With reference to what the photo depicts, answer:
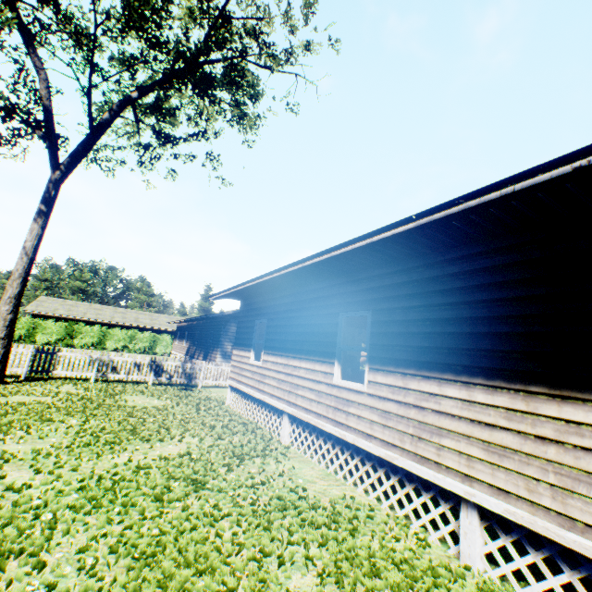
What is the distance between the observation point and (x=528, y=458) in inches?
135

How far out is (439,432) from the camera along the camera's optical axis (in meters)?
4.37

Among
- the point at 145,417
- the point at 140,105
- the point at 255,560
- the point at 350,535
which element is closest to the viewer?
the point at 255,560

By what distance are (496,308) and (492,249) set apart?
34.1 inches

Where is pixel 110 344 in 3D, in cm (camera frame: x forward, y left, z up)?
(3534, 2215, -580)

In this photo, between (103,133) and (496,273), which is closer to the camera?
(496,273)

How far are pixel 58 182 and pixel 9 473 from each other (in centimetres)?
1185

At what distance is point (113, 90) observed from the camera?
48.5 feet

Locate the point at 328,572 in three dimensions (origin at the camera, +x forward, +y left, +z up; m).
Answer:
(3.34, -0.37, -3.11)

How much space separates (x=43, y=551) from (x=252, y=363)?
7.59m

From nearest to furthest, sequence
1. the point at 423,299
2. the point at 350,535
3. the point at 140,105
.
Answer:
the point at 350,535, the point at 423,299, the point at 140,105

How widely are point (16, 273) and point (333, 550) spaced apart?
14218 millimetres

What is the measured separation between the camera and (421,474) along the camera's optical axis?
14.3 feet

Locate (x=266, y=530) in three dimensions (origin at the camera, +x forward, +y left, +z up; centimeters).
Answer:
(398, 39, -315)

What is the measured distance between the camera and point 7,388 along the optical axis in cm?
1055

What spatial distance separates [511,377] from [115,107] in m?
17.3

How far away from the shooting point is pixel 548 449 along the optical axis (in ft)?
10.8

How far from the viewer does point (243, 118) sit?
18797mm

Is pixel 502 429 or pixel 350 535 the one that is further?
pixel 350 535

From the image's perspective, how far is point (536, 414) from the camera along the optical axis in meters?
3.43

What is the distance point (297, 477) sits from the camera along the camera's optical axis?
19.3 feet

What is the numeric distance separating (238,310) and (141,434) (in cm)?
1400

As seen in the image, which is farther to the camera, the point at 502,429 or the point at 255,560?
the point at 502,429
